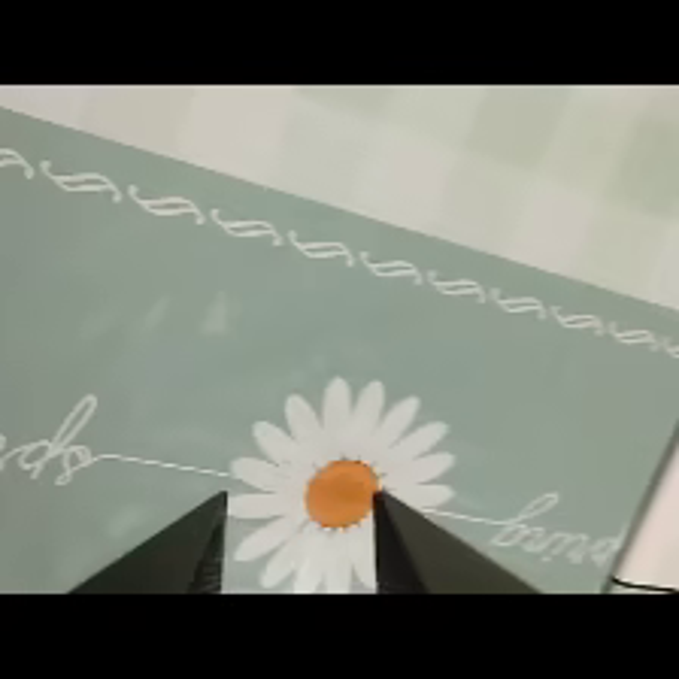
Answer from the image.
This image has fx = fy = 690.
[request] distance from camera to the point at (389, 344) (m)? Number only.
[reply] 0.339
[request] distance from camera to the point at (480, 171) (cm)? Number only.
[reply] 32.1
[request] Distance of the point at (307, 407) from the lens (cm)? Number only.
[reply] 34.0
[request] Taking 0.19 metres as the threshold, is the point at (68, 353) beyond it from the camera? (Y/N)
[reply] Y
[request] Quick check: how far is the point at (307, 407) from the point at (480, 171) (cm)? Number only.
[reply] 13.7
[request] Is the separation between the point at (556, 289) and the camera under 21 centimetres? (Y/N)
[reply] N
